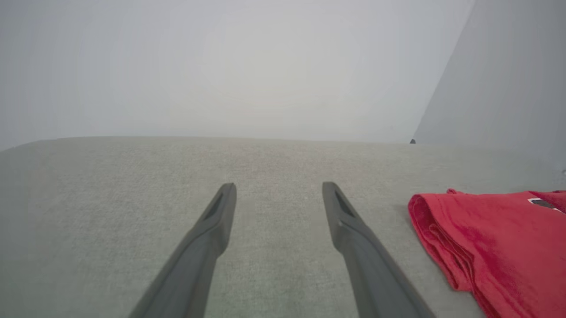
From the viewpoint of this photo, the pale wall near 265,66 is 51.5 cm away.
The distance between the camera and the spot at 333,45 comes out to 50.9 cm.
The camera's distance to the spot at 176,193 is greater than its distance to the spot at 208,232 by 15.3 cm.
The spot at 435,301 has a depth from the camera of 16.0 cm.
The spot at 373,33 is at a depth of 50.5 cm.
